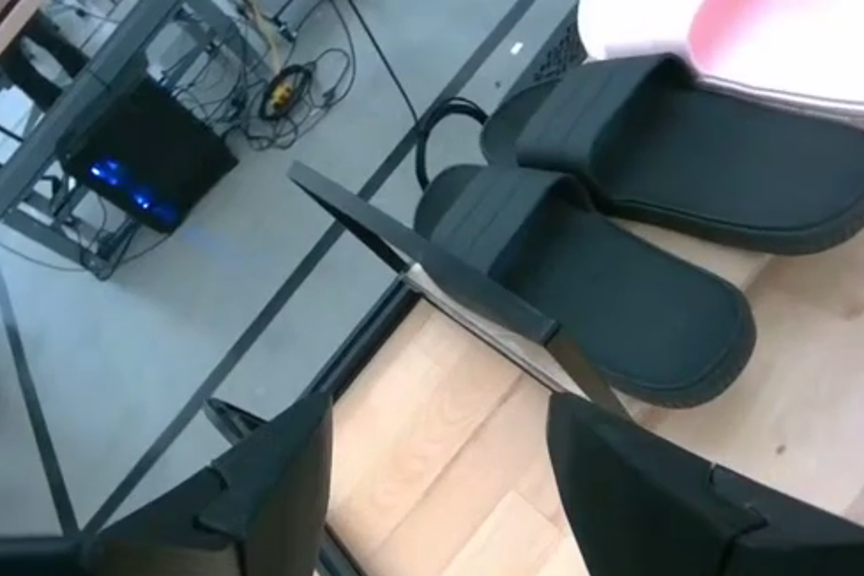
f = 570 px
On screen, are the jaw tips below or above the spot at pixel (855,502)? above
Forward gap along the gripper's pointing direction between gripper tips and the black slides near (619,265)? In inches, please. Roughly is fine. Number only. 9
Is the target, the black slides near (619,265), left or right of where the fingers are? right
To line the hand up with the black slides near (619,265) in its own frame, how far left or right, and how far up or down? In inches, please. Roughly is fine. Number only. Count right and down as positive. (5, 1)
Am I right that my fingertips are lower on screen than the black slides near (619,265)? yes
